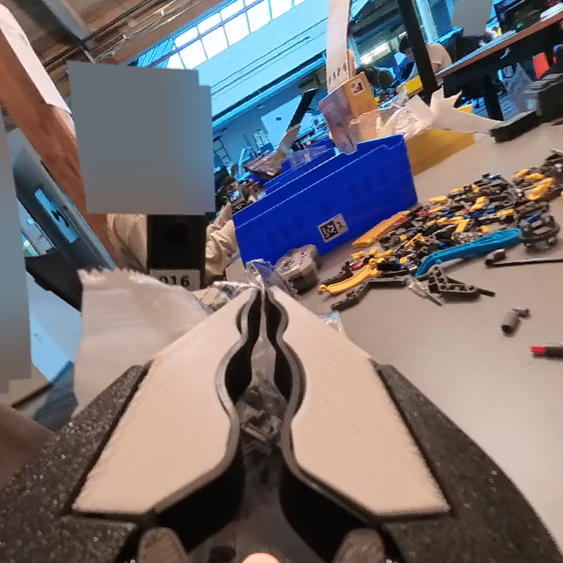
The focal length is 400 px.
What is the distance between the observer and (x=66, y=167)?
5.811 ft

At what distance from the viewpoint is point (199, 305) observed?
0.141m

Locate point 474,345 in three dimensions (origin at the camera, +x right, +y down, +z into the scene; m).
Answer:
(0.132, 0.047, 0.273)

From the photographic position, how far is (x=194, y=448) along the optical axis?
70 millimetres

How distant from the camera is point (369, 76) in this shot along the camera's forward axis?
15.746ft

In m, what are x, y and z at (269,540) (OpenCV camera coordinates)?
(-0.007, 0.145, 0.202)

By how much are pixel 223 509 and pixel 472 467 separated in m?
0.045

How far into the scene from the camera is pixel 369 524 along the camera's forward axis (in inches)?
2.34

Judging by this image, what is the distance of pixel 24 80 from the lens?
1664mm

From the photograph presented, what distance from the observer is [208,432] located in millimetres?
74

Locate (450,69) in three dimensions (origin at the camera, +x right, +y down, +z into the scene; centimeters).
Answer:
(105.5, -128.9, 270.4)

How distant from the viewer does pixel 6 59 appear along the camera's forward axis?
1640 millimetres

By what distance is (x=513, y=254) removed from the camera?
0.360 m
